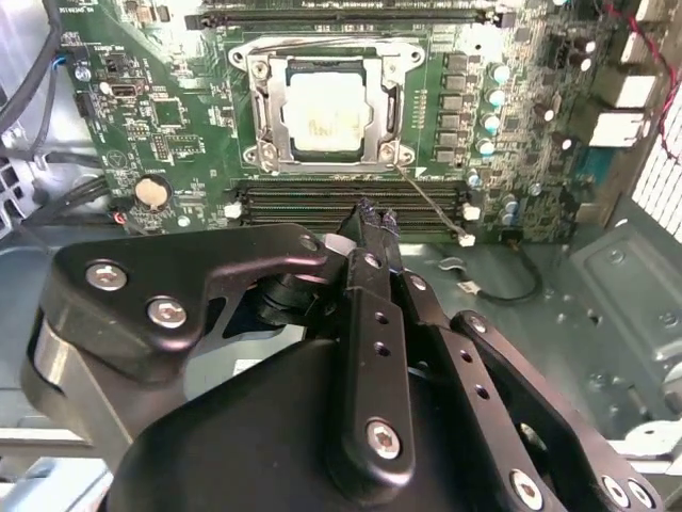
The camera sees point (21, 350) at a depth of 21.6 centimeters.
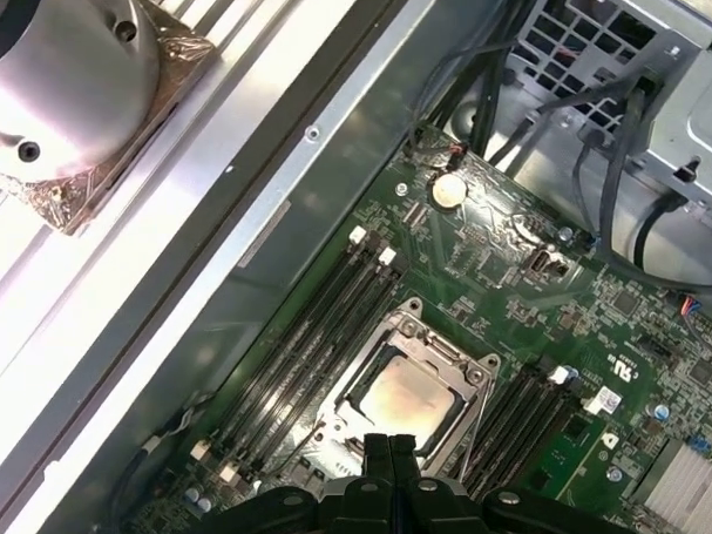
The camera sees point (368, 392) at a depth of 26.0 centimeters.
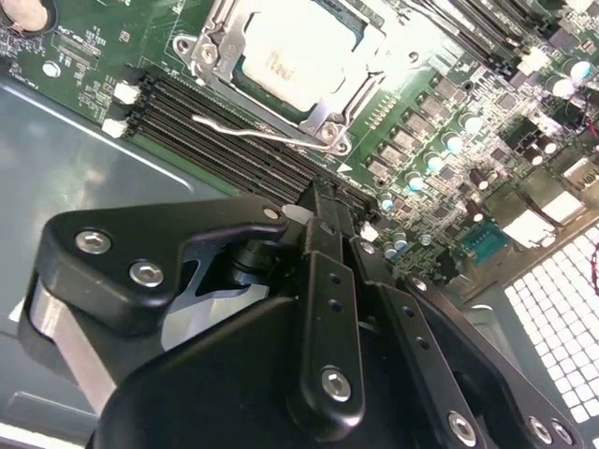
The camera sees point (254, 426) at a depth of 5.7 centimeters.
